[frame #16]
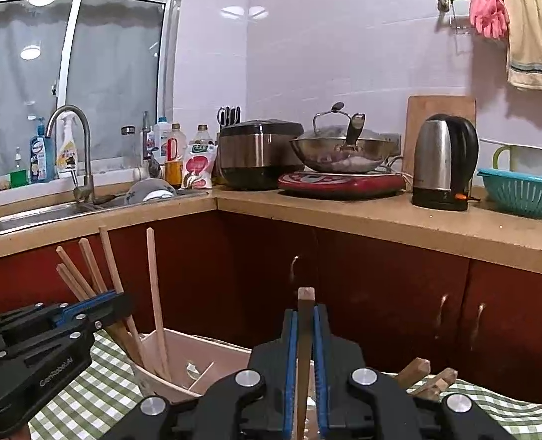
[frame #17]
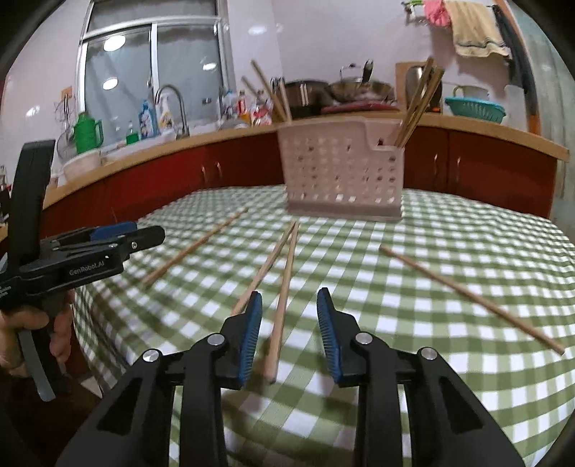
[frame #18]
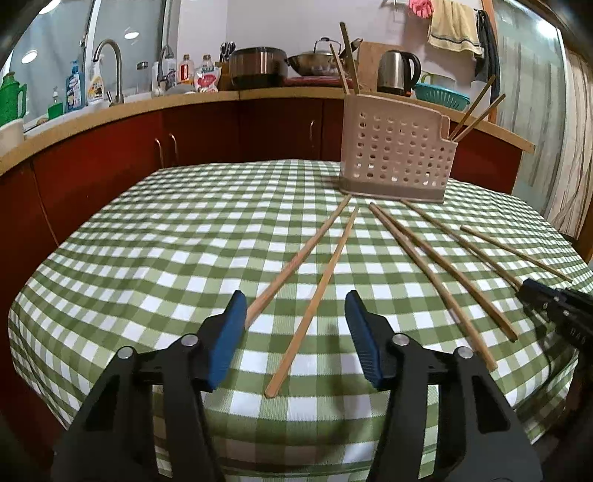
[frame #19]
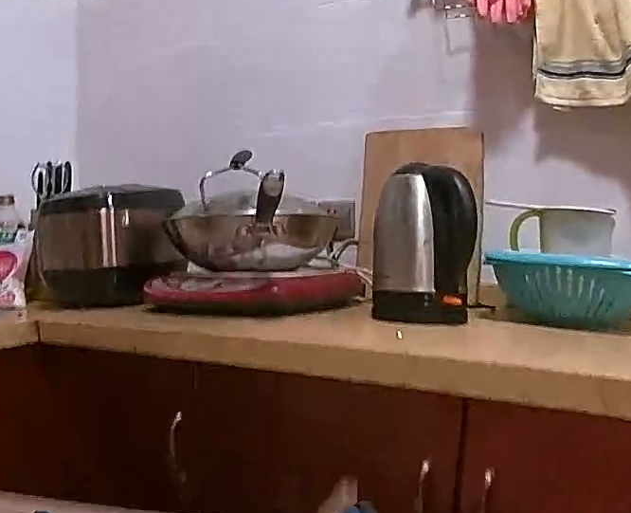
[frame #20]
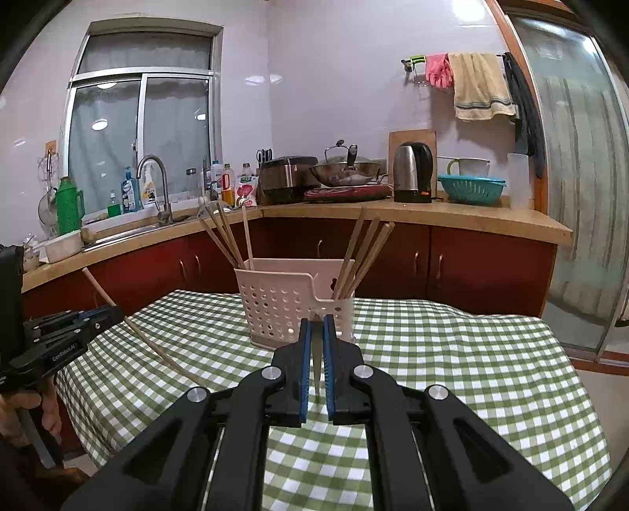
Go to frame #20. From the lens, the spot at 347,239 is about 79 centimetres away.
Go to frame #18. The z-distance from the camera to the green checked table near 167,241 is 21 centimetres.
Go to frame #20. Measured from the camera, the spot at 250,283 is 36 centimetres away.
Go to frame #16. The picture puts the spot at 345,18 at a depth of 109 centimetres.
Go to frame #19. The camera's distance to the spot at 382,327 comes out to 79 centimetres.
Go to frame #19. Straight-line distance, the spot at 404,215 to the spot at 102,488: 65 centimetres.
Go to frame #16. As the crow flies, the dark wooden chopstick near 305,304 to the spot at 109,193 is 125 centimetres.
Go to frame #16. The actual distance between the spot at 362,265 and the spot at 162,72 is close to 140 centimetres.
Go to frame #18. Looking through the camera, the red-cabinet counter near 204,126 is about 67 centimetres away.
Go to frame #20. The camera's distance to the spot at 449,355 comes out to 32 centimetres.
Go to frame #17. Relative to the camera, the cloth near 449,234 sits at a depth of 24 centimetres.
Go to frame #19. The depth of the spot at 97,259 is 104 centimetres.
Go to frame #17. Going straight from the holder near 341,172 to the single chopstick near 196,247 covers 23 centimetres.
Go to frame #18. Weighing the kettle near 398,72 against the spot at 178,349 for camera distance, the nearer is the spot at 178,349.
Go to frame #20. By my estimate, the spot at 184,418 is 5 centimetres from the camera.
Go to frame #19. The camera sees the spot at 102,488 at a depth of 86 centimetres.
